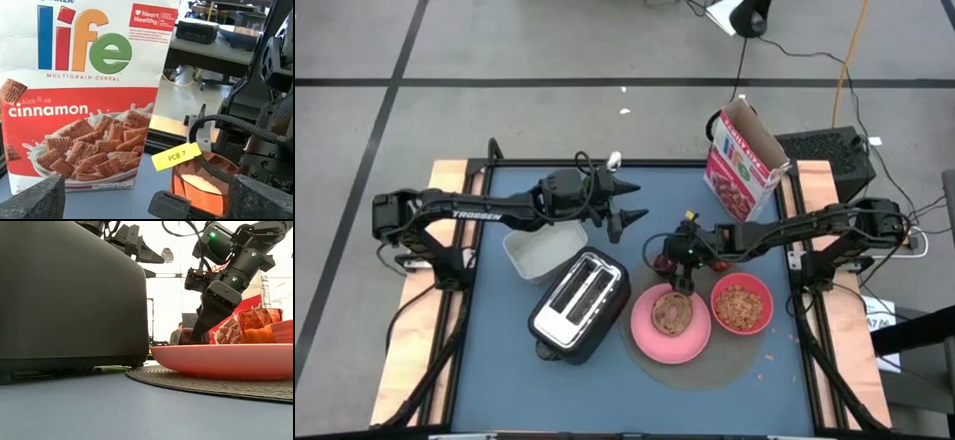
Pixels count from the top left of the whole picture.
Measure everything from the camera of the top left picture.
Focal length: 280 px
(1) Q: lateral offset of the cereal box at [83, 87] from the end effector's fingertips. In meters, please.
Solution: 0.061 meters left.
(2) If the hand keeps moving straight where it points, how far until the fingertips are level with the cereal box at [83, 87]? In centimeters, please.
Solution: 24.8 centimeters.
